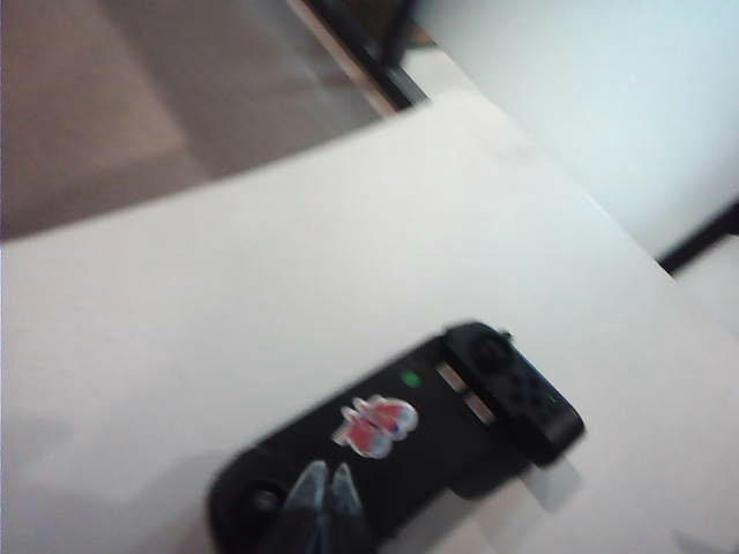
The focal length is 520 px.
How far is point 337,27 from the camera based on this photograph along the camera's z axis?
1915 mm

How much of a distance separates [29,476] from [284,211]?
23.2cm

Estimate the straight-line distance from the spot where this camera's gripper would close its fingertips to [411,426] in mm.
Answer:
220

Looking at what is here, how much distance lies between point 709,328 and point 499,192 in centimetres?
23.3

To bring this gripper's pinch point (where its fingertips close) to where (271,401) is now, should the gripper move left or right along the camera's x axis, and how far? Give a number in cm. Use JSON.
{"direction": "left", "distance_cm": 5.6}

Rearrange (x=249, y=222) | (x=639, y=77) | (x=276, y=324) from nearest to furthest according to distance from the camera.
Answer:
(x=276, y=324) < (x=249, y=222) < (x=639, y=77)

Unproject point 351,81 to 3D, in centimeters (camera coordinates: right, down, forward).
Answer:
(-9.6, -68.4, 182.2)

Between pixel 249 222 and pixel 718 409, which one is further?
pixel 718 409

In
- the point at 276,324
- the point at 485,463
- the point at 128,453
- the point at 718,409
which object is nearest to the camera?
the point at 128,453

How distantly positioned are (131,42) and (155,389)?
5.320ft

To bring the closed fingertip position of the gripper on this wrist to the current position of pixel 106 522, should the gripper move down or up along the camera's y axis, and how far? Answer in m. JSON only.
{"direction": "down", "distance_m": 0.082}

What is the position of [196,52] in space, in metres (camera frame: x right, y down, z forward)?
(-0.571, -0.709, 1.651)

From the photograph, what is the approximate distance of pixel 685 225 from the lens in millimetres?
1175

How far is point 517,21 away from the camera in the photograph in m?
1.367

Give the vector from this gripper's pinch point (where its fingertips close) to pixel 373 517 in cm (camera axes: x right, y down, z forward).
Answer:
(0.6, 8.5, 17.5)

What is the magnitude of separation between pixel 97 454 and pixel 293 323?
0.134 meters

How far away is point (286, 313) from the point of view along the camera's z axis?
0.357 m

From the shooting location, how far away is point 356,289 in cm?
38.7

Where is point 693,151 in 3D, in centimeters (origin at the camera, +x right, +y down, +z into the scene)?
(65.9, -26.6, 110.5)

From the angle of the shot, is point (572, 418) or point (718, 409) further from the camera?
point (718, 409)

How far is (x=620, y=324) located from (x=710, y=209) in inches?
33.28

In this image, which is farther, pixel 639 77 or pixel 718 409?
pixel 639 77

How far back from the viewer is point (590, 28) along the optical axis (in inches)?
47.66

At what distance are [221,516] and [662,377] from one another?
36.4cm

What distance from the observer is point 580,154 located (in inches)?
52.03

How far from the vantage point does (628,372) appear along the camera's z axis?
0.430m

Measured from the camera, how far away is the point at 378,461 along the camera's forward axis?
0.950ft
